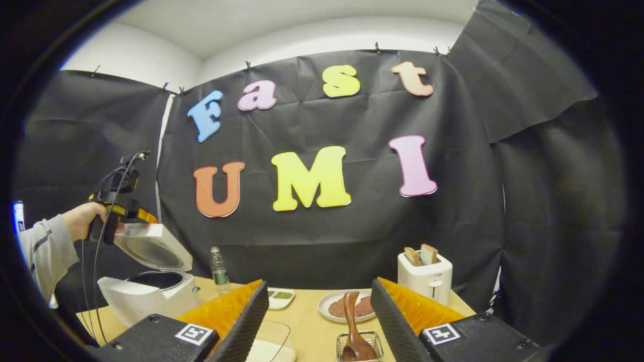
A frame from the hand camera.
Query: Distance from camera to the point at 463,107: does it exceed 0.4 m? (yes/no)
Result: Yes
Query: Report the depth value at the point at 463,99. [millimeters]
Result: ~844 mm
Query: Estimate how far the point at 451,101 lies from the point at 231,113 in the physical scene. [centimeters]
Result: ~121.2 cm
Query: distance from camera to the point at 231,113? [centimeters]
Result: ~106.7 cm
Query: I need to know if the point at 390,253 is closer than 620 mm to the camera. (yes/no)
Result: No
